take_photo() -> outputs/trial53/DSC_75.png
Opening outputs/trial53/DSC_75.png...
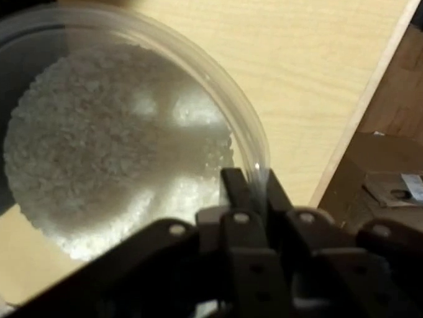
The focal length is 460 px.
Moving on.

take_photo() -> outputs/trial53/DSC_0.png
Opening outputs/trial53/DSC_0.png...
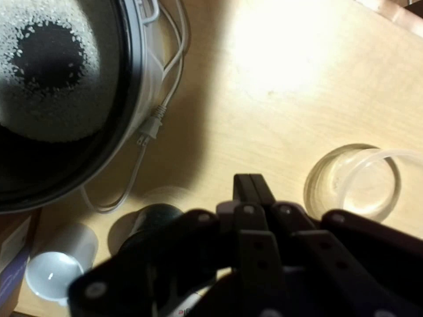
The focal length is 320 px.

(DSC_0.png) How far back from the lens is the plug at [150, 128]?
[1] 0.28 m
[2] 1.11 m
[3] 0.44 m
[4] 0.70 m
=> [3]
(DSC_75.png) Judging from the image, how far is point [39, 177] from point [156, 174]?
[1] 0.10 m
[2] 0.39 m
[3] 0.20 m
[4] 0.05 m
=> [4]
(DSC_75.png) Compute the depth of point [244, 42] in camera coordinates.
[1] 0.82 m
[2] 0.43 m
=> [2]
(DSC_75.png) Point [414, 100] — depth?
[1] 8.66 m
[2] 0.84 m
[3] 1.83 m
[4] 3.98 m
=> [3]
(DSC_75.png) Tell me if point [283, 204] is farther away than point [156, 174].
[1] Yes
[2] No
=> [2]
